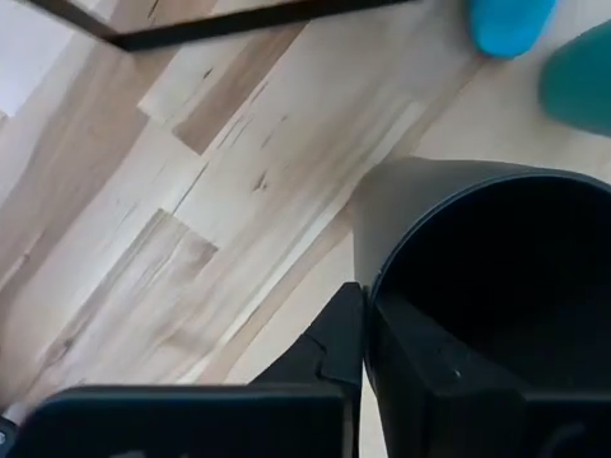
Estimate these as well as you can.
What distance separates the surface at <169, 353> from the camera? Tell me briefly.
Answer: About 284 millimeters.
What's the depth to the surface at <154, 177>? Tell me briefly.
Answer: 253 millimeters or so.
Would you say the surface at <195, 247> lies more than 570 millimeters from where the camera is? True or false?
Answer: false
distance from the surface at <195, 247> to the surface at <298, 356>? Tell me briefly.
Answer: That's roughly 217 millimeters.
By how much does the camera's distance to the surface at <396, 46> exceed its distance to the surface at <424, 339>? Tell me briefly.
Answer: 175 millimeters more distance.
Compare the depth of the surface at <298, 356> and the surface at <586, 148>. Which is farther? Tell me briefly.
Answer: Farther: the surface at <586, 148>
Checking: how far is the surface at <169, 353> from the surface at <424, 339>? Tell me briefly.
Answer: I get 248 millimeters.
